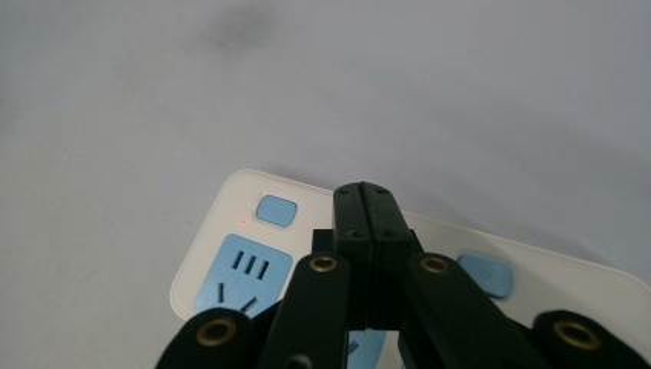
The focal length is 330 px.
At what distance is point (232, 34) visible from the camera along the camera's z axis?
24.3cm

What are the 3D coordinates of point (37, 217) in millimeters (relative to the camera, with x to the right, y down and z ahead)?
(-190, 22, 219)

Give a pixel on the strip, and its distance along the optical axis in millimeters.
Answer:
(231, 254), 138 millimeters

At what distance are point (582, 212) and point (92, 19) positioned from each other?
397 millimetres

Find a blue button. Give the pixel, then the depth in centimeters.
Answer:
[277,209], 14.2 centimeters

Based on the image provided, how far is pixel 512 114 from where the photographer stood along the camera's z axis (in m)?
0.163

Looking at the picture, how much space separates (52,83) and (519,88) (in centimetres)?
34.7

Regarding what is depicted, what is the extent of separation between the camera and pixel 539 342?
2.14 inches

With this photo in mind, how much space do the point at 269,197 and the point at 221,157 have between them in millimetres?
68

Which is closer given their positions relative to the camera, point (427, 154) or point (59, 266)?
point (427, 154)

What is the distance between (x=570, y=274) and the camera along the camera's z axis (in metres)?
0.108

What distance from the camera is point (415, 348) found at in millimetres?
65

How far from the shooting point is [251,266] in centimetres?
13.4

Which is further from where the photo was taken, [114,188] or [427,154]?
[114,188]

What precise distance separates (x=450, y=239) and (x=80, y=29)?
36.1 centimetres

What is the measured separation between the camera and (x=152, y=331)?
165 mm

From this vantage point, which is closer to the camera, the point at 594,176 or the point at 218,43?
the point at 594,176

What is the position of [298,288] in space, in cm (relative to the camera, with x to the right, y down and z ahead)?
(-0.5, 2.0, 6.3)

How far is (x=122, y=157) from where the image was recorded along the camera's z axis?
220mm
